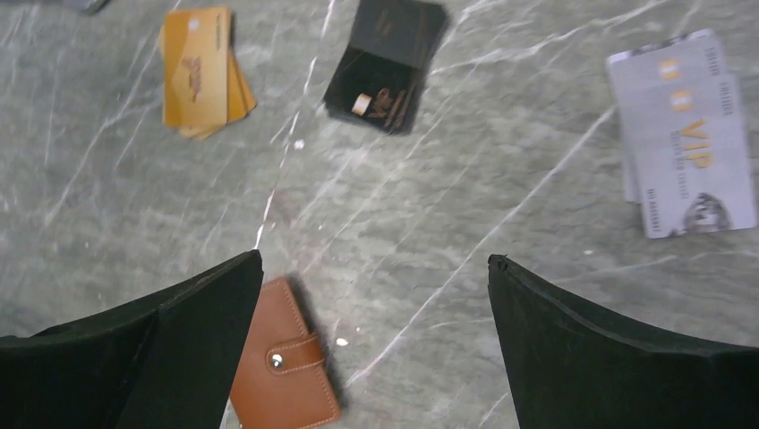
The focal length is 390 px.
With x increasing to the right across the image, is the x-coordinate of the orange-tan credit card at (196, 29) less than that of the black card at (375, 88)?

yes

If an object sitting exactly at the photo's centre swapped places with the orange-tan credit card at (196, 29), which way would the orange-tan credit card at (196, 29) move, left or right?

right

